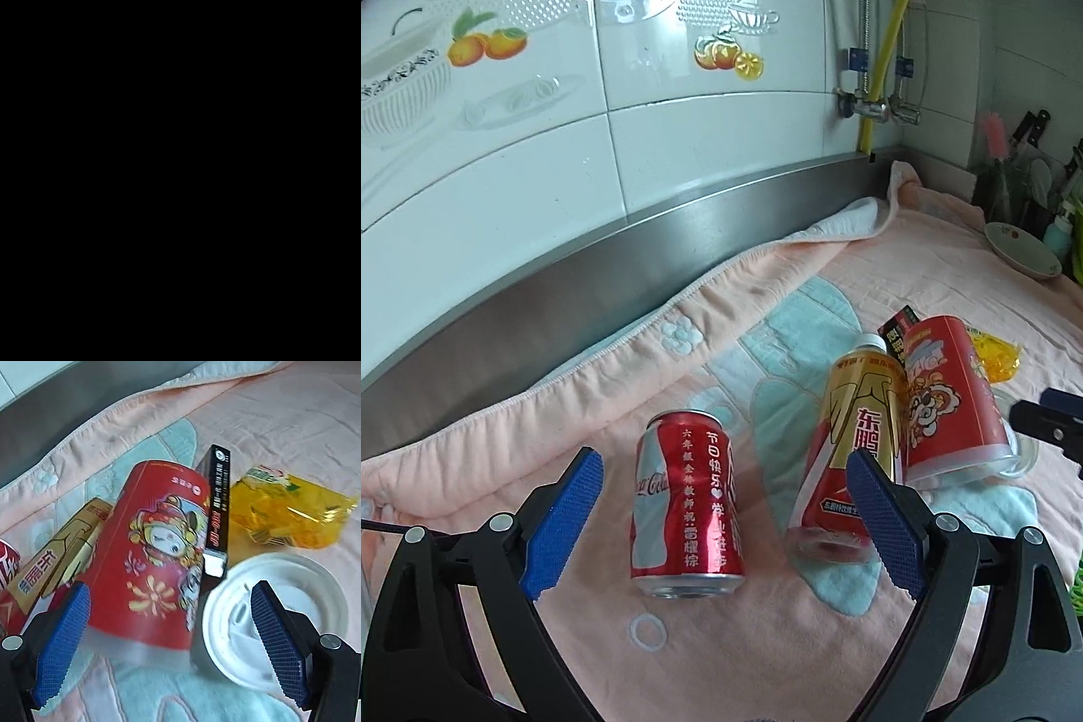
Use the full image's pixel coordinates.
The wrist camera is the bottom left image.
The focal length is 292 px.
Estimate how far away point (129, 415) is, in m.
0.38
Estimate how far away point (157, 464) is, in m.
0.17
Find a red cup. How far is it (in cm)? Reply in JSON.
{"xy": [155, 558], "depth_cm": 14.6}
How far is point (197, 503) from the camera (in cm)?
17.1
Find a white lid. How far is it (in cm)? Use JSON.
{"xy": [311, 598], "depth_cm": 18.0}
